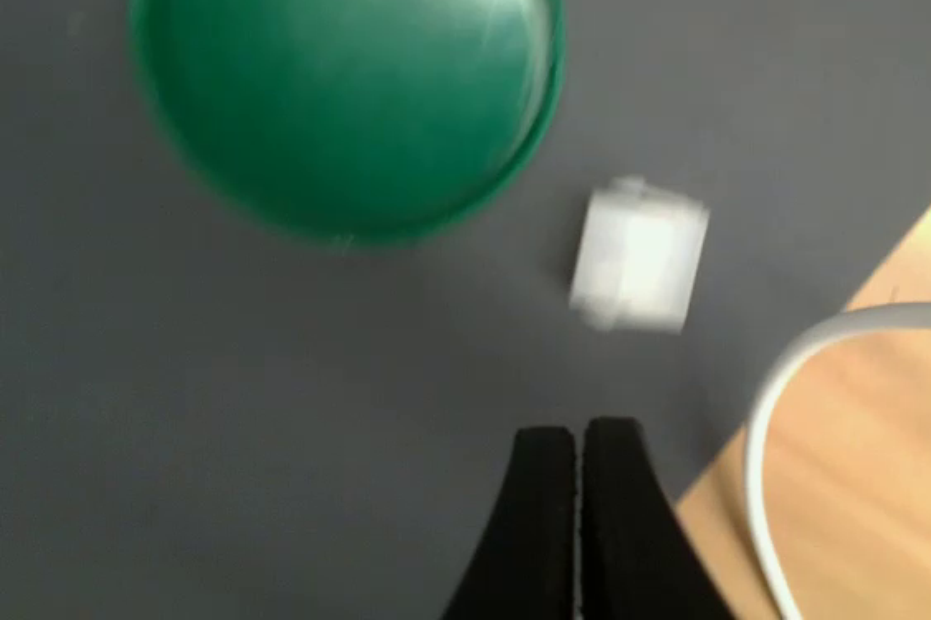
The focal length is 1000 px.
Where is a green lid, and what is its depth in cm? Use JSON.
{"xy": [344, 27], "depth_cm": 21.1}
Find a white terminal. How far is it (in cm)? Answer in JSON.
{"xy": [640, 255], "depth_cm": 20.6}
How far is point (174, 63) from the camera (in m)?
0.214
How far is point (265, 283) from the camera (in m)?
0.223
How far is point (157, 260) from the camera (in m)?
0.224
